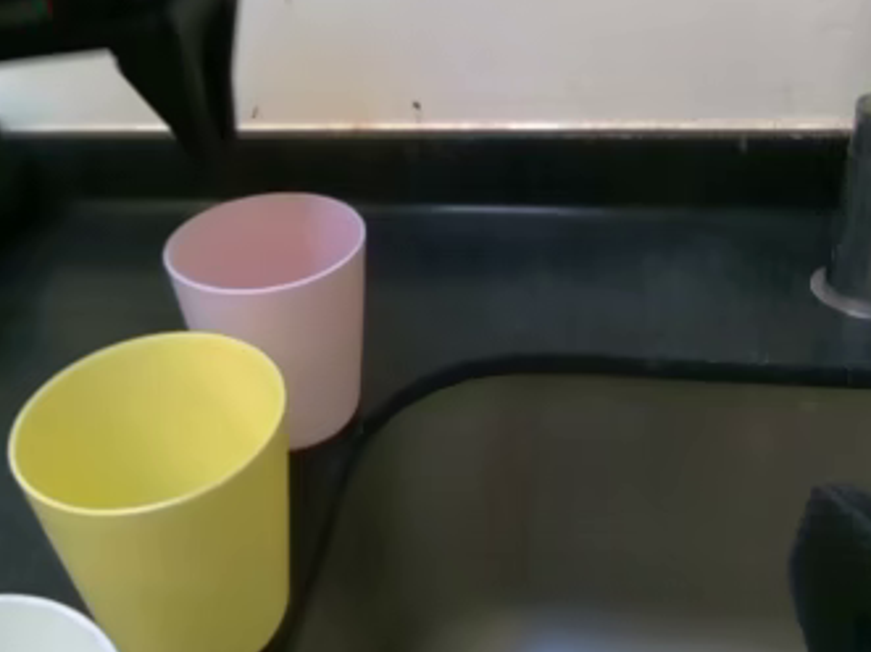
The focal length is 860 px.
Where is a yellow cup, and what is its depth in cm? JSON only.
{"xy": [146, 437], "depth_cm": 27.1}
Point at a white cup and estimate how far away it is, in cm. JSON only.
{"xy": [17, 642], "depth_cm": 18.7}
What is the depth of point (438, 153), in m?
0.503
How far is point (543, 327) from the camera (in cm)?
39.6
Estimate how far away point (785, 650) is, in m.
0.256
